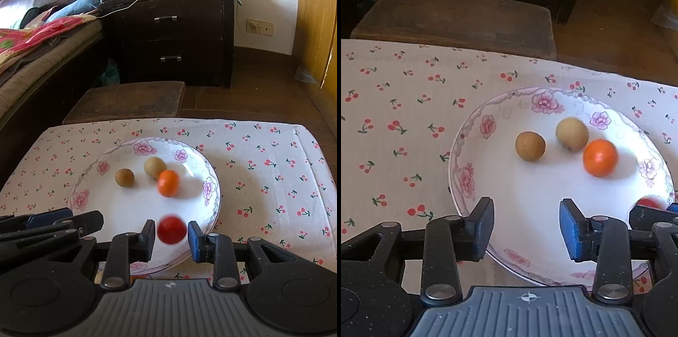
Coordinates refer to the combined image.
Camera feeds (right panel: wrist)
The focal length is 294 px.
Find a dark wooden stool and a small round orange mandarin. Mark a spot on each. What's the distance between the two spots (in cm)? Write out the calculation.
Dark wooden stool: at (459, 20), depth: about 37.8 cm
Small round orange mandarin: at (600, 157), depth: about 24.8 cm
Difference in the image plane: about 24.1 cm
Depth difference = 37.8 - 24.8 = 13.0 cm
Straight-line distance = sqrt(difference in the image plane^2 + depth difference^2) = sqrt(24.1^2 + 13.0^2) = 27.4 cm
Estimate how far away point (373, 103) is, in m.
0.26
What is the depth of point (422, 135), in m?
0.25
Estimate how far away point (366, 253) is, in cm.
7.8
